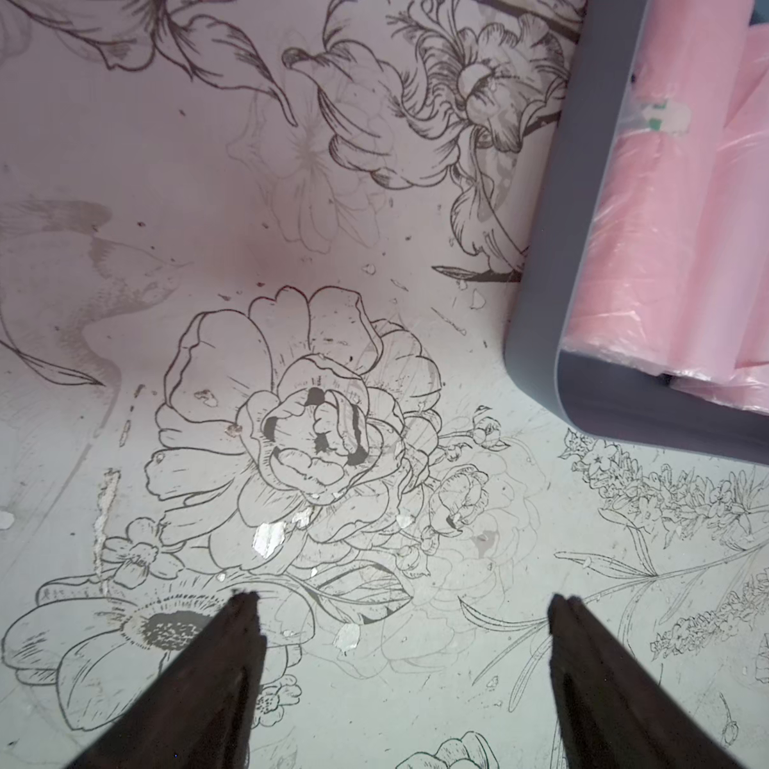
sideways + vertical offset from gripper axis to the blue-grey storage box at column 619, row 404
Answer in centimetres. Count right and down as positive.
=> +10.4, +2.0
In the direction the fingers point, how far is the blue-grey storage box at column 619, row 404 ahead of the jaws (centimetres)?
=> 12.3
